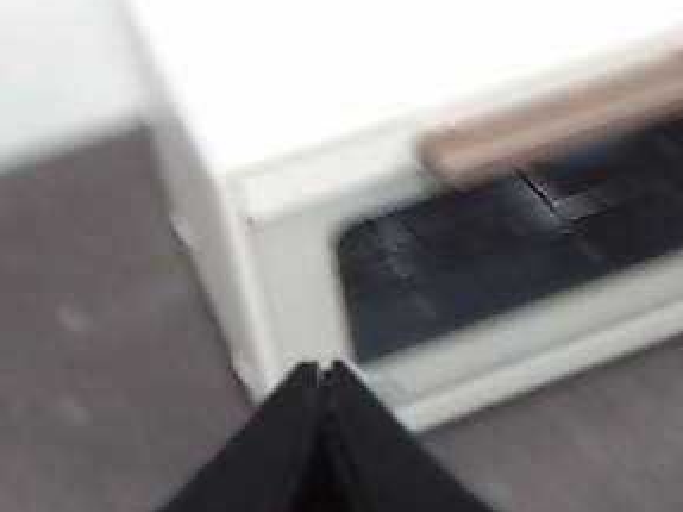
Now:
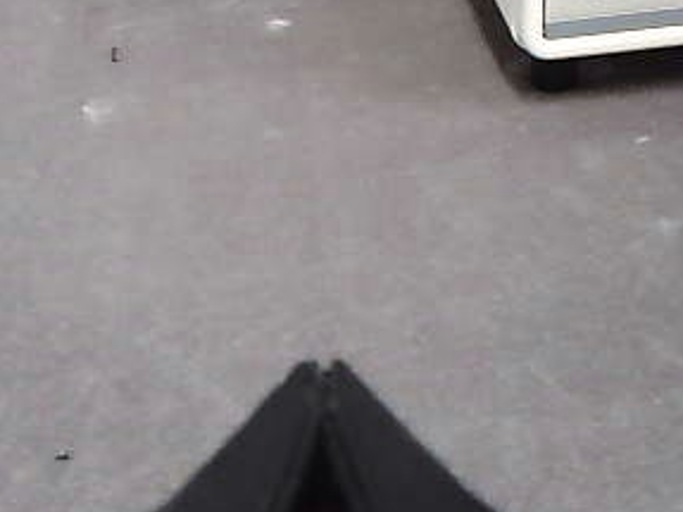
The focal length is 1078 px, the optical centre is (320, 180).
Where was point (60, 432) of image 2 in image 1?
out of view
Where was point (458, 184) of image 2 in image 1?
out of view
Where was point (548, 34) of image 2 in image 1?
hidden
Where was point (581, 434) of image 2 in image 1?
out of view
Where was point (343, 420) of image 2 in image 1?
on the gripper
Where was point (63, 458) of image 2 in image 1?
out of view
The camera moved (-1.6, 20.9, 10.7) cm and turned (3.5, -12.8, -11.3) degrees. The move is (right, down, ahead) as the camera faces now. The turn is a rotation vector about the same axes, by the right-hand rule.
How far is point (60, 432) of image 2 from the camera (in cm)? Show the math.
Same point in image 1: out of view, so can't triangulate
Depth: about 29.5 cm
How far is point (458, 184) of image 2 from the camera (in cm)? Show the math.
Same point in image 1: out of view, so can't triangulate
Depth: about 38.0 cm
